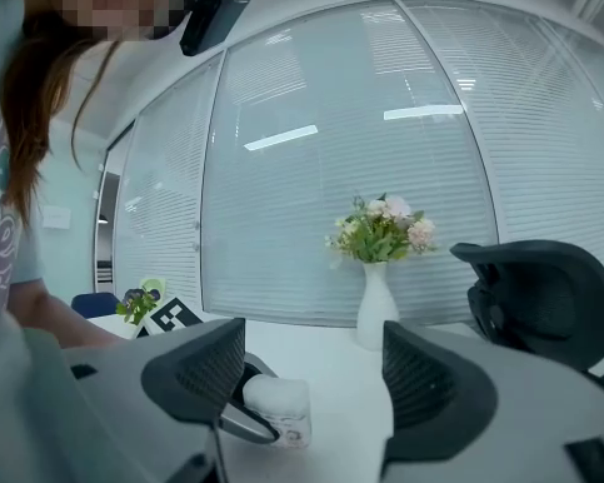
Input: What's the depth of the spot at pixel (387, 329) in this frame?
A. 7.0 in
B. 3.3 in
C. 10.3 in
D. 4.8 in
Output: B
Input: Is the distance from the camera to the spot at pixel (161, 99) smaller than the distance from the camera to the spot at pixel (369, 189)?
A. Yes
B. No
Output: B
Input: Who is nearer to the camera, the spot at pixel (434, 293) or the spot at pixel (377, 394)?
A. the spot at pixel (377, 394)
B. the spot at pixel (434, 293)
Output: A
